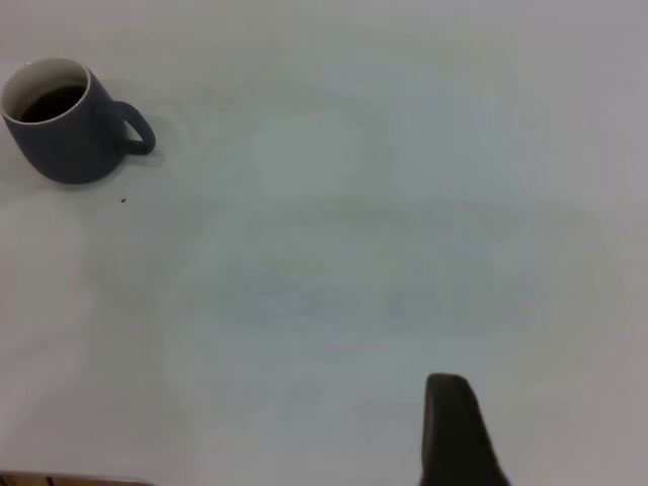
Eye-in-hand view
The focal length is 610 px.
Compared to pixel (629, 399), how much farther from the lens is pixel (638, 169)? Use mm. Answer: 106 millimeters.
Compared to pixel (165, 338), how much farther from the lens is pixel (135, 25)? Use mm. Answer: 190 millimeters.
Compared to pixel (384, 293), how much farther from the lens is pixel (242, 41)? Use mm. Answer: 159 millimeters.
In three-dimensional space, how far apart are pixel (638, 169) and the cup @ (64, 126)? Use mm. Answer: 514 millimeters.
